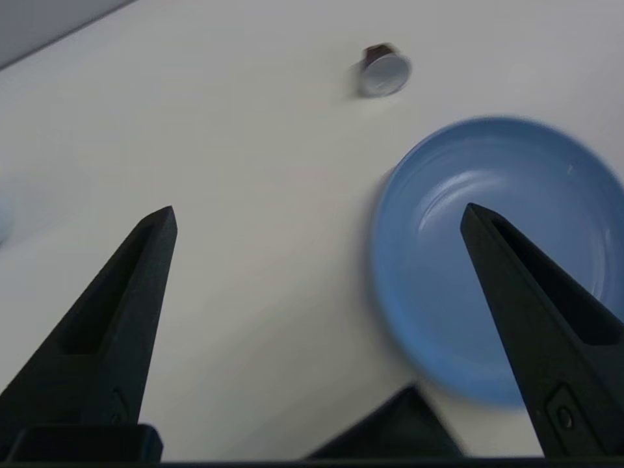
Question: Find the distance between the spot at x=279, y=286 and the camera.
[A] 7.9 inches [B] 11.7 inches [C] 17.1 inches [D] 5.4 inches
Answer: B

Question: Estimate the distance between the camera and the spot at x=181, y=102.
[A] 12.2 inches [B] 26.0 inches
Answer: A

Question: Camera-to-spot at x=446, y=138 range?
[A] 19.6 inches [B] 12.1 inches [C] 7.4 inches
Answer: B

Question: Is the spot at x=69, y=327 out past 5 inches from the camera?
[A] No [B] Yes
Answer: A

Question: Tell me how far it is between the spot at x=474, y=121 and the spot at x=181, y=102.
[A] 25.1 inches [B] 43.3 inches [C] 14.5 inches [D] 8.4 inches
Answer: D

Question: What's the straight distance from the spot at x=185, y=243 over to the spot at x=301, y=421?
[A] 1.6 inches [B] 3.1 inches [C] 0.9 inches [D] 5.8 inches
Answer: D

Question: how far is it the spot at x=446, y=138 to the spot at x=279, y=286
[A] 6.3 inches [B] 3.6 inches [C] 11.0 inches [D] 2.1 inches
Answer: A

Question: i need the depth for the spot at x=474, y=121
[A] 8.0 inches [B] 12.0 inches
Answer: B

